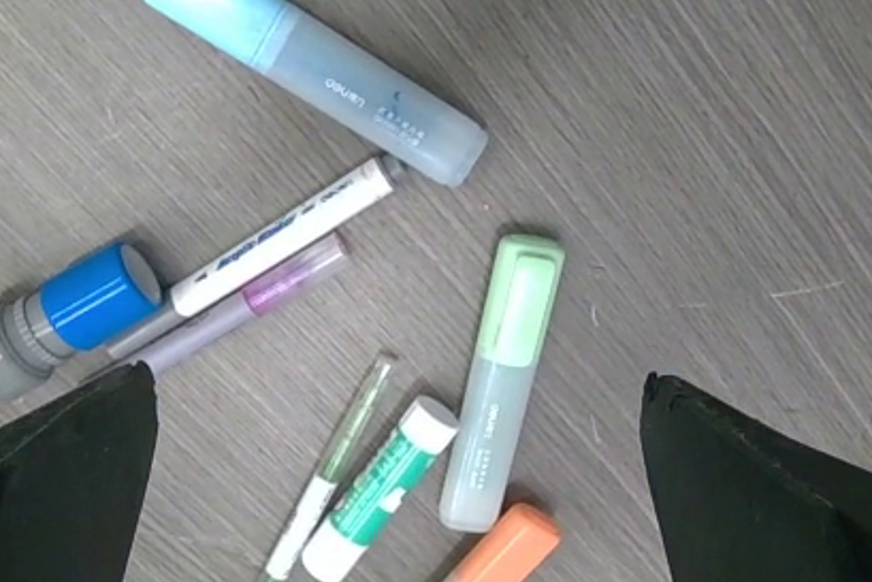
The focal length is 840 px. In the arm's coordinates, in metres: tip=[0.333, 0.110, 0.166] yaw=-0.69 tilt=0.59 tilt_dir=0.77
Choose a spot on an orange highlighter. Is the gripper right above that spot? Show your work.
Orange highlighter: pixel (523, 538)
Where the gripper would land: (369, 222)
Gap right in the image ≈ 0.059 m
Gap up in the image ≈ -0.121 m
Image right, in the arm's axes = (cos(yaw), sin(yaw)) = (cos(-0.69), sin(-0.69)) = (0.771, -0.637)
Image up, in the arm's axes = (-sin(yaw), cos(yaw)) = (0.637, 0.771)
Move = gap right × image right + gap up × image up = 0.059 × (0.771, -0.637) + (-0.121) × (0.637, 0.771) = (-0.032, -0.131) m
Goal = tip + move = (0.333, 0.110) + (-0.032, -0.131) = (0.301, -0.021) m
Distance to move = √((-0.032)² + (-0.131)²) = 0.135 m
Lined up (within 0.02 m)? 0.135 ≥ 0.02, so no
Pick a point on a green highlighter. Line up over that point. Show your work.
Green highlighter: pixel (527, 263)
Where the gripper would land: (369, 222)
Gap right in the image ≈ 0.054 m
Gap up in the image ≈ -0.012 m
Image right, in the arm's axes = (cos(yaw), sin(yaw)) = (cos(-0.69), sin(-0.69)) = (0.771, -0.637)
Image up, in the arm's axes = (-sin(yaw), cos(yaw)) = (0.637, 0.771)
Move = gap right × image right + gap up × image up = 0.054 × (0.771, -0.637) + (-0.012) × (0.637, 0.771) = (0.034, -0.044) m
Goal = tip + move = (0.333, 0.110) + (0.034, -0.044) = (0.367, 0.066) m
Distance to move = √(0.034² + (-0.044)²) = 0.056 m
Lined up before moving (within 0.02 m)? 0.056 ≥ 0.02, so no
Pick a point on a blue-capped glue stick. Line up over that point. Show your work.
Blue-capped glue stick: pixel (11, 346)
Where the gripper would land: (369, 222)
Gap right in the image ≈ -0.118 m
Gap up in the image ≈ -0.035 m
Image right, in the arm's axes = (cos(yaw), sin(yaw)) = (cos(-0.69), sin(-0.69)) = (0.771, -0.637)
Image up, in the arm's axes = (-sin(yaw), cos(yaw)) = (0.637, 0.771)
Move = gap right × image right + gap up × image up = -0.118 × (0.771, -0.637) + (-0.035) × (0.637, 0.771) = (-0.113, 0.048) m
Goal = tip + move = (0.333, 0.110) + (-0.113, 0.048) = (0.220, 0.158) m
Distance to move = √((-0.113)² + 0.048²) = 0.123 m
Lined up before moving (within 0.02 m)? 0.123 ≥ 0.02, so no
